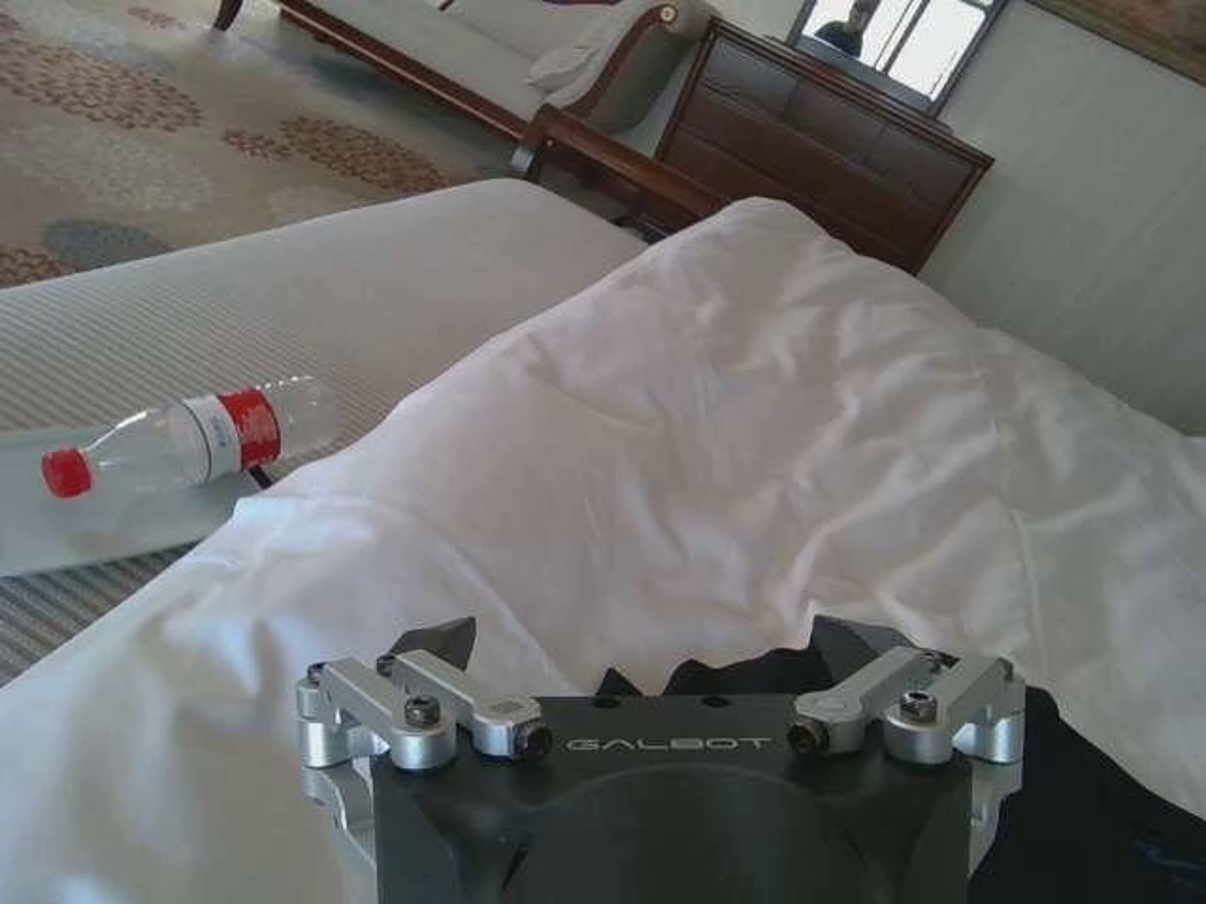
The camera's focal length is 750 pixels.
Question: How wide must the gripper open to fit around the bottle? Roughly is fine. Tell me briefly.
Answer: About 6 centimetres, judging by the image.

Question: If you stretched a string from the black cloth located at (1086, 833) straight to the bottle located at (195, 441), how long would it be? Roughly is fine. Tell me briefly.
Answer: Just about 61 centimetres.

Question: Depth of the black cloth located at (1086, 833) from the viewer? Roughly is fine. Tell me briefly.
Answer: Somewhere near 40 centimetres.

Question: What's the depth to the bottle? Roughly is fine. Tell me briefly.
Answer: About 54 centimetres.

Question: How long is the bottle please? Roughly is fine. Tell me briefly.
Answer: Roughly 22 centimetres.

